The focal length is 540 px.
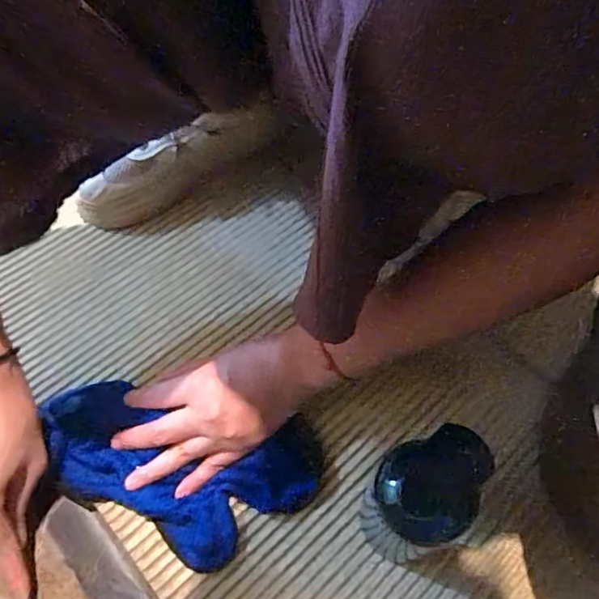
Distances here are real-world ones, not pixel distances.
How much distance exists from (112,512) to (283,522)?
13.1 cm

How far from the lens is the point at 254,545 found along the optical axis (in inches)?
15.96

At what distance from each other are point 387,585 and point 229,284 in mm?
291

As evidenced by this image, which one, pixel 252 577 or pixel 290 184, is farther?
pixel 290 184

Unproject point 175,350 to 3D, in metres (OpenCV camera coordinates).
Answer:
(-0.112, 0.046, 0.487)

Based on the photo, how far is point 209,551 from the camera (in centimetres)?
40.1

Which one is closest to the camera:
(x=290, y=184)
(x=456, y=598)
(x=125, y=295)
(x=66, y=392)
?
(x=456, y=598)

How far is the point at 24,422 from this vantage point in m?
0.383

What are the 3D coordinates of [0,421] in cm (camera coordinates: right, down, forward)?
(-20.8, 8.5, 37.6)

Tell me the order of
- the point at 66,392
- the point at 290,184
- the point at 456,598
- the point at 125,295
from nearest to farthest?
the point at 456,598 < the point at 66,392 < the point at 125,295 < the point at 290,184

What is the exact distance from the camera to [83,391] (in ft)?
1.514

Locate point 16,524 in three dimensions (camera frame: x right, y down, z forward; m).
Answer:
(-0.204, 0.163, 0.390)

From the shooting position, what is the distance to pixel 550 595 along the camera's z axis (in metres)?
0.389

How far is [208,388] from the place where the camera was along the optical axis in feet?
1.308

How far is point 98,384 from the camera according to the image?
46.8cm

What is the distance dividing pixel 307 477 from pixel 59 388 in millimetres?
223

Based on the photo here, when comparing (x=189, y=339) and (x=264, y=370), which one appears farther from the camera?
(x=189, y=339)

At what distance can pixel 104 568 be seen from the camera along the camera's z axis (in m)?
0.409

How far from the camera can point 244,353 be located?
0.409m

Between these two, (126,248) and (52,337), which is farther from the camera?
(126,248)

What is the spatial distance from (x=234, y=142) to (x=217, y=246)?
0.118 meters

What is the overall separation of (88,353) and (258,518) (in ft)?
0.689

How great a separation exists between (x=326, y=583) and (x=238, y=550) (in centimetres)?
6.9
